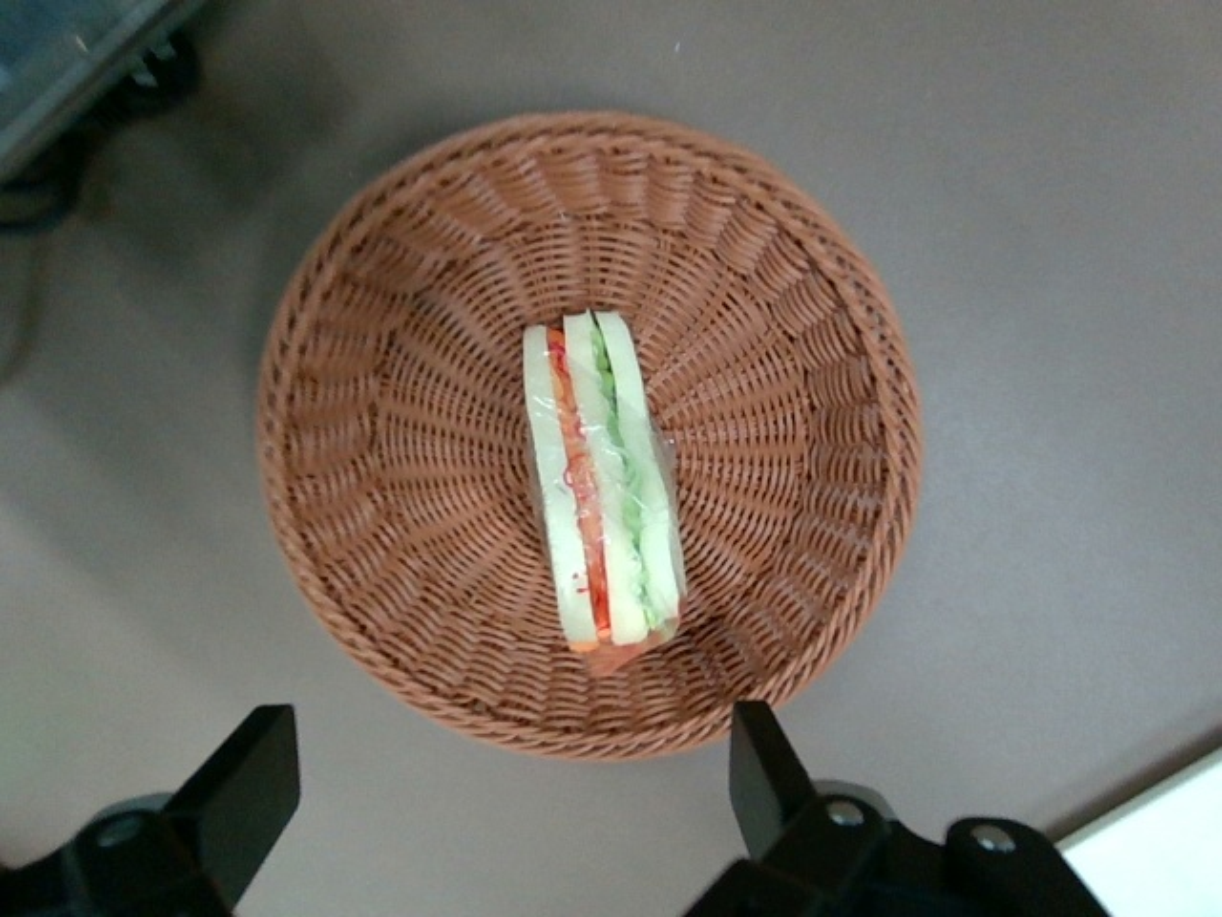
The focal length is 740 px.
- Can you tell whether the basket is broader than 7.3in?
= Yes
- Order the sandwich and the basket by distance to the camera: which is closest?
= sandwich
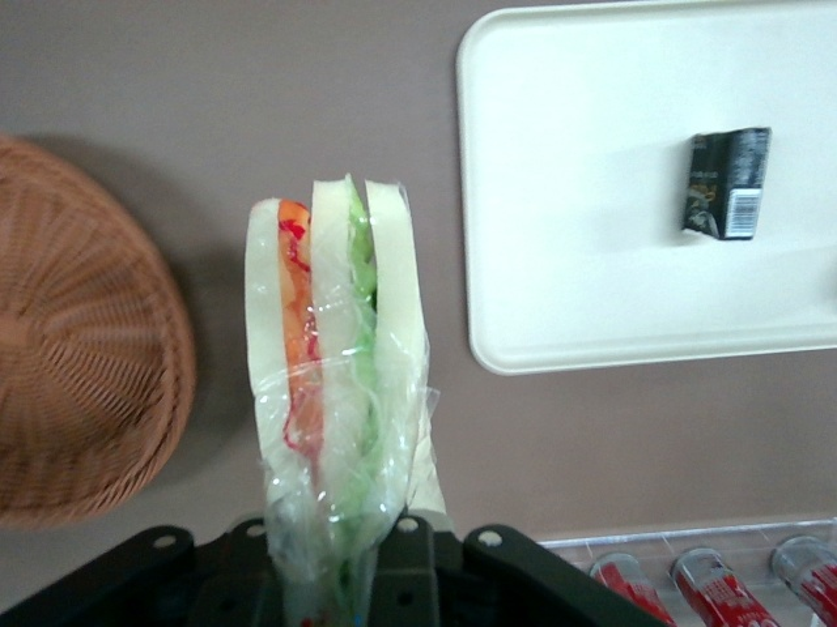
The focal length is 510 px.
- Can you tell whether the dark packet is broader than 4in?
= No
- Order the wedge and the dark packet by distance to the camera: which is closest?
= wedge
